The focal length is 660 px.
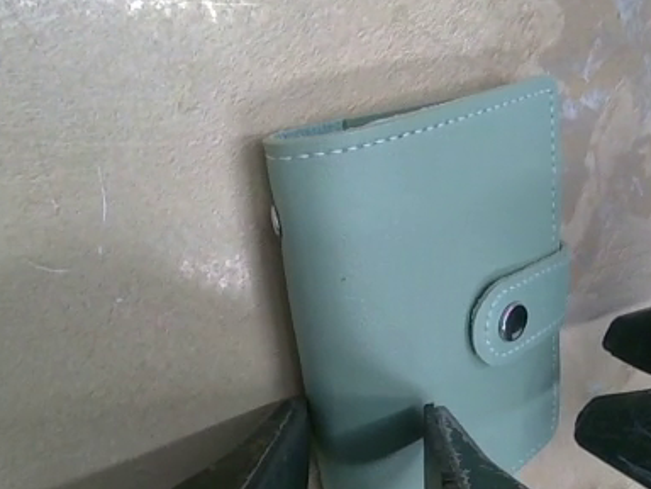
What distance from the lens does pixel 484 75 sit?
0.160 meters

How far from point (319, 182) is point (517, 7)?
0.253 feet

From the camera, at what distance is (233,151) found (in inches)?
5.01

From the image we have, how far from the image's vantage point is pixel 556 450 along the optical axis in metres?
0.224

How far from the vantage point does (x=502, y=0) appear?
15.8 centimetres

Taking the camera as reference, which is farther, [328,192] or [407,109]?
[407,109]

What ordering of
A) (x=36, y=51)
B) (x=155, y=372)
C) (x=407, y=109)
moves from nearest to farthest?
(x=36, y=51) < (x=155, y=372) < (x=407, y=109)

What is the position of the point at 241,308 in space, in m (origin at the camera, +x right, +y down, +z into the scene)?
(-0.017, 0.013, 0.136)

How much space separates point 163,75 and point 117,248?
0.030 meters

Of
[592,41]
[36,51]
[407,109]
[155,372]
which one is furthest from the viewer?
[592,41]

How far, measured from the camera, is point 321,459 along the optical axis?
14.7cm

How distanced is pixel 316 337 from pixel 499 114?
0.200 feet

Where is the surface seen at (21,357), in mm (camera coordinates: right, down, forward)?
(-50, 19, 114)

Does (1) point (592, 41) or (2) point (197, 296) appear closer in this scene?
(2) point (197, 296)

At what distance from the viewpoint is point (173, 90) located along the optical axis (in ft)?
0.390

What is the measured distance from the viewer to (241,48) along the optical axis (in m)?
0.124

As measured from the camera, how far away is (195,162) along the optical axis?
0.406 feet

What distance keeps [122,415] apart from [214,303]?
0.027 m

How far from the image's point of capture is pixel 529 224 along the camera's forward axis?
15.4 cm

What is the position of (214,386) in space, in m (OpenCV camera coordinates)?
(-0.023, 0.029, 0.136)

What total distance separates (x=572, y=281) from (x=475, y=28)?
0.089 m

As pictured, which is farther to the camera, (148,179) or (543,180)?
(543,180)

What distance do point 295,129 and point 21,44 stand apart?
4.7cm
